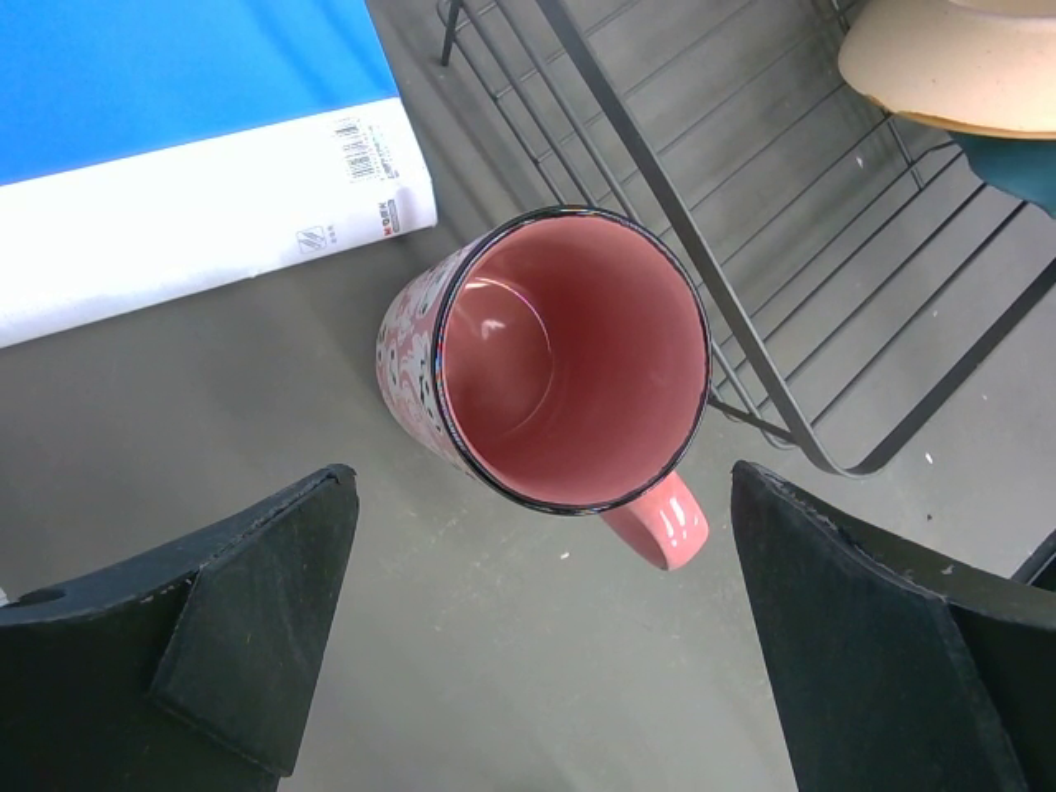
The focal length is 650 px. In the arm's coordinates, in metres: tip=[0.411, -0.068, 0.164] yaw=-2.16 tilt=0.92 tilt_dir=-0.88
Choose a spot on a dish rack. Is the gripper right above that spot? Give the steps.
Dish rack: at (837, 230)
Going straight down, the gripper lands at: (506, 467)
Error right in the image ~ 0.229 m
Error up in the image ~ 0.112 m
Image right, in the arm's axes = (cos(yaw), sin(yaw)) = (cos(-2.16), sin(-2.16)) = (-0.556, -0.831)
Image up, in the arm's axes = (-sin(yaw), cos(yaw)) = (0.831, -0.556)
Move = error right * image right + error up * image up = 0.229 * (-0.556, -0.831) + 0.112 * (0.831, -0.556) = (-0.034, -0.253) m
New position = tip + move = (0.411, -0.068) + (-0.034, -0.253) = (0.377, -0.321) m
Distance to move = sqrt((-0.034)**2 + (-0.253)**2) = 0.255 m
Lined up (within 0.02 m)? 0.255 >= 0.02, so no
